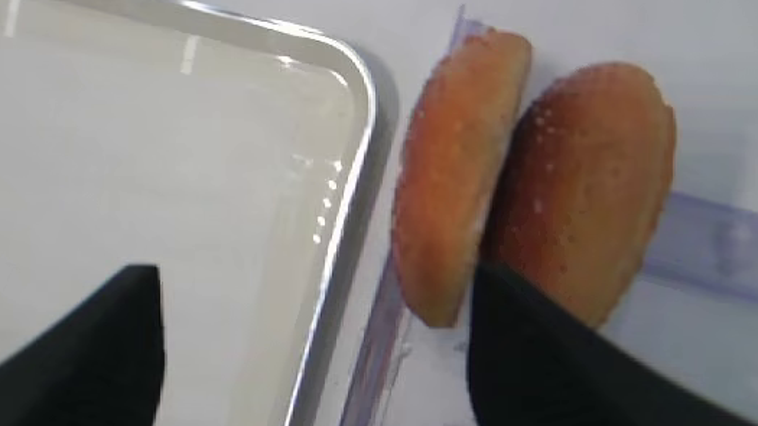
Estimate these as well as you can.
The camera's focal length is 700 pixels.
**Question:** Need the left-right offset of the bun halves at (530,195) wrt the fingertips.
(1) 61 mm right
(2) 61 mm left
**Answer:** (1) 61 mm right

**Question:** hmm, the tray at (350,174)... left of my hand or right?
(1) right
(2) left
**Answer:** (1) right

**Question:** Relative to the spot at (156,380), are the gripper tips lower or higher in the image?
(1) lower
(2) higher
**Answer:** (2) higher

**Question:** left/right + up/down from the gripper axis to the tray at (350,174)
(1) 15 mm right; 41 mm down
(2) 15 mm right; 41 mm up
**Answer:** (1) 15 mm right; 41 mm down

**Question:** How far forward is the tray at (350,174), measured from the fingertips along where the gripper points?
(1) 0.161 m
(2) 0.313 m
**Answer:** (1) 0.161 m

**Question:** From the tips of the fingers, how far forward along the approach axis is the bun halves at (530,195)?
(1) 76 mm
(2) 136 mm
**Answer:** (1) 76 mm

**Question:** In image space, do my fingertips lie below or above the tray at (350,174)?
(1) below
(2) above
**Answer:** (1) below

